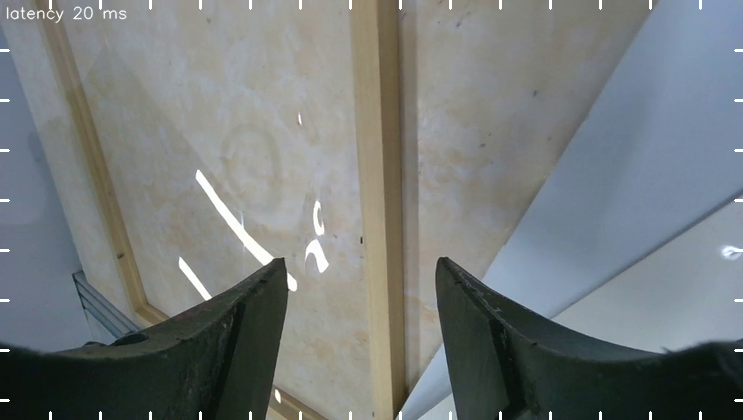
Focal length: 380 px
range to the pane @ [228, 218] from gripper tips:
190 mm
